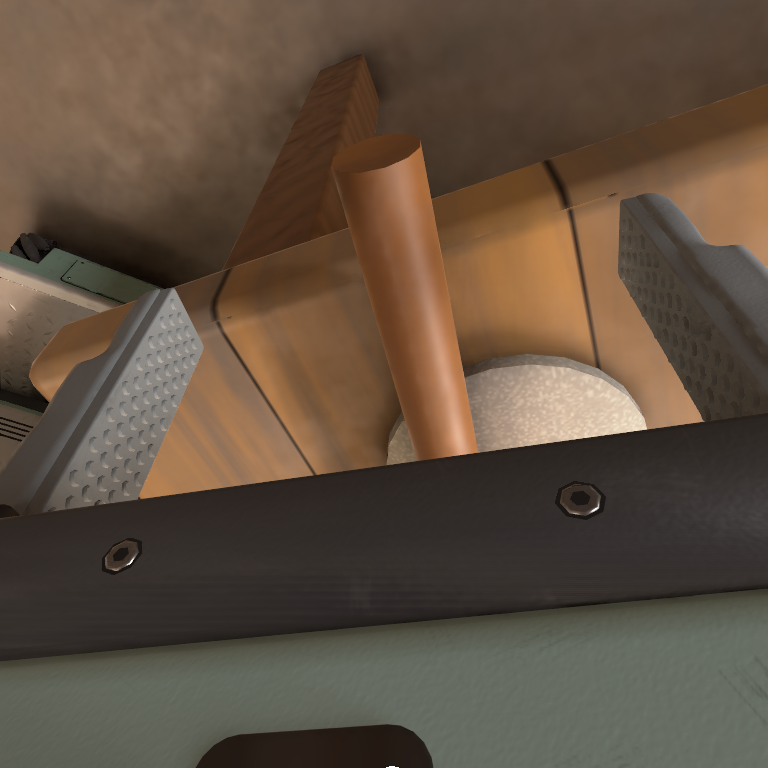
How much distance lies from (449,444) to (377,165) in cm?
10.9

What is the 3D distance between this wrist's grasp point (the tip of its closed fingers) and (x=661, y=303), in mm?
63

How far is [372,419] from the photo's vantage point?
268 mm

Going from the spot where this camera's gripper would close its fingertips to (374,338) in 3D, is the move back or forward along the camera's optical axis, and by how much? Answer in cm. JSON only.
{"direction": "forward", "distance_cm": 8.9}

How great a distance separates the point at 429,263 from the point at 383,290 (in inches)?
0.64

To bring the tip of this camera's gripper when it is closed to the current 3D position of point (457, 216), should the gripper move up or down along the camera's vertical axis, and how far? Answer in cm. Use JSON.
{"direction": "up", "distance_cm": 3.6}

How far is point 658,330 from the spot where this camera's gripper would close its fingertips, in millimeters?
63

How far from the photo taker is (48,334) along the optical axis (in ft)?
3.175

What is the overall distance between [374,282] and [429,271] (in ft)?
0.056

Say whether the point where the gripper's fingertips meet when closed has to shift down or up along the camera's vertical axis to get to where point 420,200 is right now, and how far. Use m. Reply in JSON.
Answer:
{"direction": "up", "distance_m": 0.025}

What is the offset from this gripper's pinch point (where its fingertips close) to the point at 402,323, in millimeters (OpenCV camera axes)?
(4, 7, 37)

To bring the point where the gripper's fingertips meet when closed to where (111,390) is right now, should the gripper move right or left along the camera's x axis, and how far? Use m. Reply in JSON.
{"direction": "left", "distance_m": 0.057}

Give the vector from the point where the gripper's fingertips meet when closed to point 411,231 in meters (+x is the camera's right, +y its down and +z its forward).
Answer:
(0.006, -0.017, 0.018)

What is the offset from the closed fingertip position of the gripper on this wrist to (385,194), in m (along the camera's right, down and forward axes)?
(-0.002, -0.025, 0.009)

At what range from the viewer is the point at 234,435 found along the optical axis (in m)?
0.277

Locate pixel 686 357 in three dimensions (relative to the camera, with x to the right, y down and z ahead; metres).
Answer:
(0.056, -0.005, 0.109)

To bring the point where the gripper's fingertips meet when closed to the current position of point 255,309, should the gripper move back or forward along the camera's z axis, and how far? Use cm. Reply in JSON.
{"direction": "forward", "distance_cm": 8.3}

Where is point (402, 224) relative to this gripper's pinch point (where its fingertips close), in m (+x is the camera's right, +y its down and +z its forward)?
(0.003, -0.018, 0.015)

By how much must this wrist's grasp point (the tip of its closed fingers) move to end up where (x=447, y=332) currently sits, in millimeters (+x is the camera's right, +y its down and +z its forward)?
(19, 9, 46)

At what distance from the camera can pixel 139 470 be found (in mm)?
125
